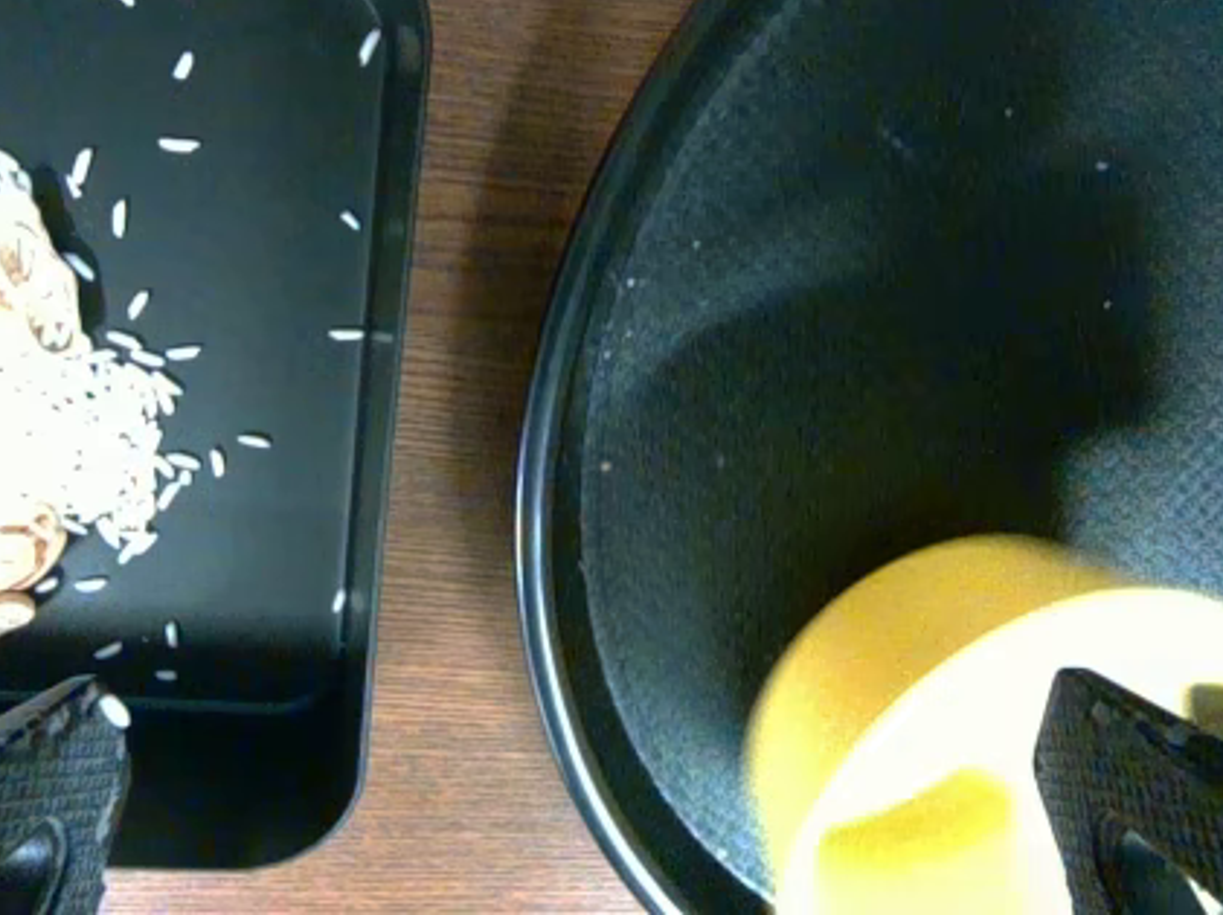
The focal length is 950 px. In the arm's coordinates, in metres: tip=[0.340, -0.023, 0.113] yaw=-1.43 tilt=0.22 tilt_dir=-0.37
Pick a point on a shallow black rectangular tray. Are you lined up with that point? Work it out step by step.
Shallow black rectangular tray: at (300, 103)
Spot straight below the gripper: (528, 427)
Error right in the image ≈ -0.044 m
Error up in the image ≈ 0.065 m
Image right, in the arm's axes = (cos(yaw), sin(yaw)) = (cos(-1.43), sin(-1.43)) = (0.140, -0.990)
Image up, in the arm's axes = (-sin(yaw), cos(yaw)) = (0.990, 0.140)
Move = error right * image right + error up * image up = -0.044 * (0.140, -0.990) + 0.065 * (0.990, 0.140) = (0.058, 0.053) m
New position = tip + move = (0.340, -0.023) + (0.058, 0.053) = (0.398, 0.030) m
Distance to move = sqrt(0.058^2 + 0.053^2) = 0.079 m
Lined up (within 0.02 m)? 0.079 >= 0.02, so no
